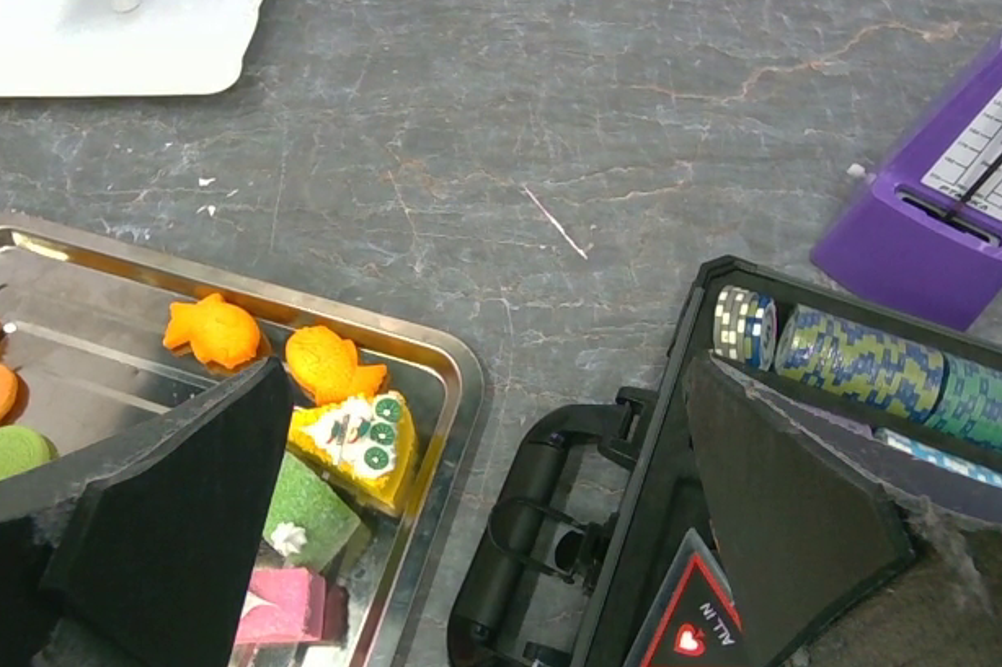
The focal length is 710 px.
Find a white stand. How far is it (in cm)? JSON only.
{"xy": [106, 2], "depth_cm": 54.8}
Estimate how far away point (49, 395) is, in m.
0.39
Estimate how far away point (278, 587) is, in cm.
30.6
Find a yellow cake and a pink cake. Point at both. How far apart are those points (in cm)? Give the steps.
Yellow cake: pixel (356, 434), depth ≈ 33.3 cm
Pink cake: pixel (292, 605), depth ≈ 30.3 cm
Difference in the image plane ≈ 7.2 cm
Depth difference = 33.3 - 30.3 = 3.0 cm
Distance = √(difference in the image plane² + depth difference²) = √(7.2² + 3.0²) = 7.8 cm
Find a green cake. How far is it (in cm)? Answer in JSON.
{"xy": [312, 521], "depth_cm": 31.5}
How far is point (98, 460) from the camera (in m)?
0.09
